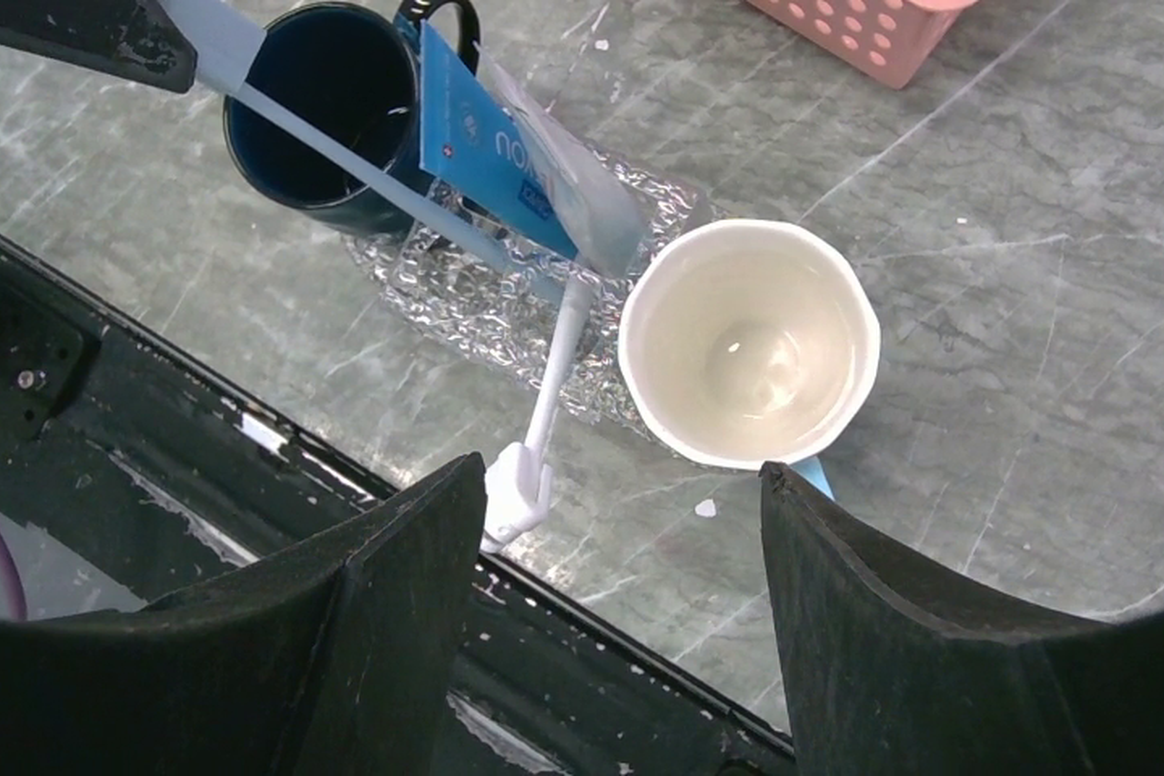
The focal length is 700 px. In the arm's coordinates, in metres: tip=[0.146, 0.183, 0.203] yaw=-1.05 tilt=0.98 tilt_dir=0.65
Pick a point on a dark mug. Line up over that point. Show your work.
Dark mug: at (333, 68)
Going straight down, the gripper lands at: (714, 462)
Gap right in the picture ≈ -0.169 m
Gap up in the picture ≈ 0.183 m
Picture right, in the arm's axes = (cos(yaw), sin(yaw)) = (cos(-1.05), sin(-1.05)) = (0.498, -0.867)
Picture up, in the arm's axes = (-sin(yaw), cos(yaw)) = (0.867, 0.498)
Move = gap right × picture right + gap up × picture up = -0.169 × (0.498, -0.867) + 0.183 × (0.867, 0.498) = (0.074, 0.238) m
New position = tip + move = (0.146, 0.183) + (0.074, 0.238) = (0.220, 0.421) m
Distance to move = √(0.074² + 0.238²) = 0.249 m
Already lined up (within 0.02 m)? 0.249 ≥ 0.02, so no
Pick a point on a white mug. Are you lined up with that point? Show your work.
White mug: at (749, 330)
Going straight down, the gripper lands at: (714, 462)
Gap right in the picture ≈ 0.021 m
Gap up in the picture ≈ 0.054 m
Picture right, in the arm's axes = (cos(yaw), sin(yaw)) = (cos(-1.05), sin(-1.05)) = (0.498, -0.867)
Picture up, in the arm's axes = (-sin(yaw), cos(yaw)) = (0.867, 0.498)
Move = gap right × picture right + gap up × picture up = 0.021 × (0.498, -0.867) + 0.054 × (0.867, 0.498) = (0.057, 0.009) m
New position = tip + move = (0.146, 0.183) + (0.057, 0.009) = (0.203, 0.192) m
Distance to move = √(0.057² + 0.009²) = 0.058 m
Lined up (within 0.02 m)? 0.058 ≥ 0.02, so no
